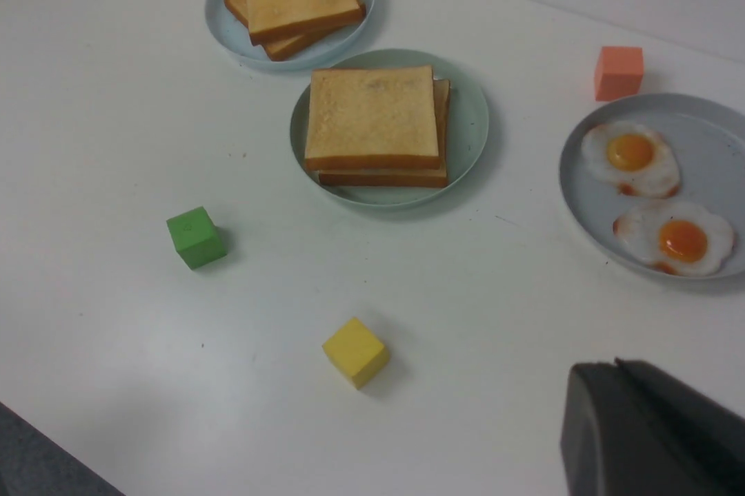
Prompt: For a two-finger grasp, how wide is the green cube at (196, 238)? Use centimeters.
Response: About 3.9 centimeters.

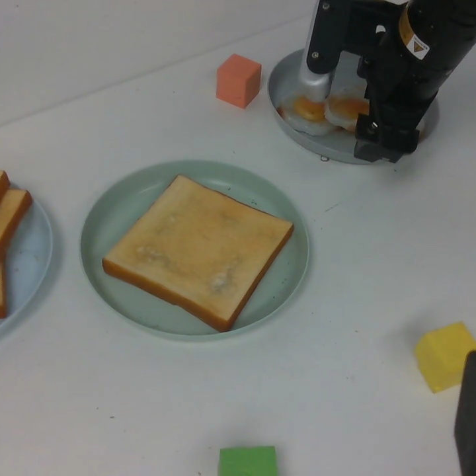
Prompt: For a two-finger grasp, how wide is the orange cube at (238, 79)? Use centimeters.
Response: About 4.9 centimeters.

